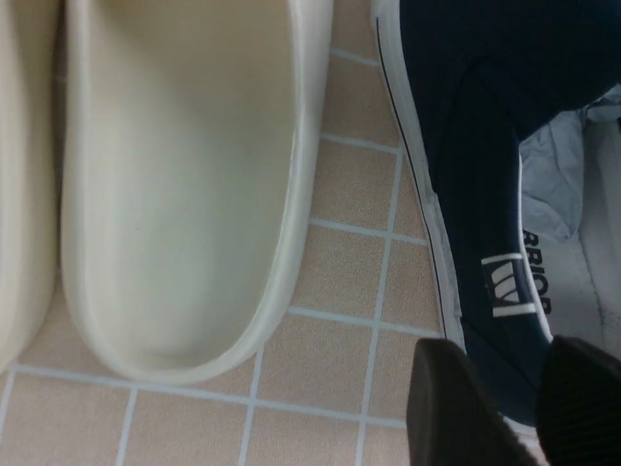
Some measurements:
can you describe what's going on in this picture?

a camera is looking down at a beige tiled surface with pale grout lines. on the left are two cream items with rounded ends and raised rims, and on the right is a dark navy item with white edging and a white striped logo. black gripper fingers show at the bottom right.

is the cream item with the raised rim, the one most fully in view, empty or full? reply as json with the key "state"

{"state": "empty"}

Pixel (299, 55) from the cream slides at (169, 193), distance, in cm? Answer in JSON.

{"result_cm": 7.5}

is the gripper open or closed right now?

looks at least partly open

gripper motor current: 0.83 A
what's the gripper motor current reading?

the gripper motor current is 0.83 A.

